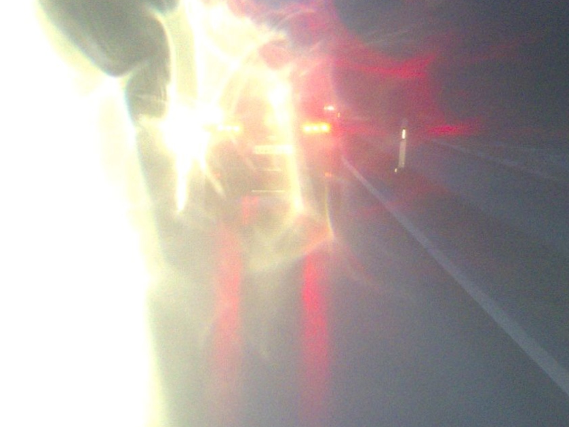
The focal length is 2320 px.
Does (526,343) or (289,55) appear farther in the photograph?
(289,55)

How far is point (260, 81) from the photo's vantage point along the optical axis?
28.5 meters

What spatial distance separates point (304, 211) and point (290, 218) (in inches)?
8.1

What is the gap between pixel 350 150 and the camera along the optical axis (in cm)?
2871

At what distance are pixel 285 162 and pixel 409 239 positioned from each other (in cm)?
181

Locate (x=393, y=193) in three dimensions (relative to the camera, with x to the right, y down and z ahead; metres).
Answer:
(1.34, -0.25, 28.73)

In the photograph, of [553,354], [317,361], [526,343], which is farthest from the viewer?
[317,361]

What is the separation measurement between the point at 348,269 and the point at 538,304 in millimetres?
10820

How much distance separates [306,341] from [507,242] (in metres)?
4.35

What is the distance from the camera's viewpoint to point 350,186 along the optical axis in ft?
94.3

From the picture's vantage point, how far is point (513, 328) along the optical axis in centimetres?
1623

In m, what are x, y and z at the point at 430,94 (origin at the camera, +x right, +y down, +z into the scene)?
(3.03, -2.44, 47.90)

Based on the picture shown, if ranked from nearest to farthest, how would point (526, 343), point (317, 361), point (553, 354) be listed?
point (553, 354)
point (526, 343)
point (317, 361)

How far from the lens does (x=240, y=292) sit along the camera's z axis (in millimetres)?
28780

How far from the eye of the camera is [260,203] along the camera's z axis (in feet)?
94.1

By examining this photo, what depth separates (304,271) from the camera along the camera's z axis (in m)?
28.8

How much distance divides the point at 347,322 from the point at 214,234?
6.43ft

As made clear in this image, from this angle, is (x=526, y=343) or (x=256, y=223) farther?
(x=256, y=223)

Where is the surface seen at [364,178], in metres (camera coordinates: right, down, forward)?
(0.99, -0.43, 28.74)

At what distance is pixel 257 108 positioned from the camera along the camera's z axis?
94.1ft

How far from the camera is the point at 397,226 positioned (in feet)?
93.8

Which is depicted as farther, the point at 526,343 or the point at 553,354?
the point at 526,343

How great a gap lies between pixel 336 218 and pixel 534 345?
14130mm
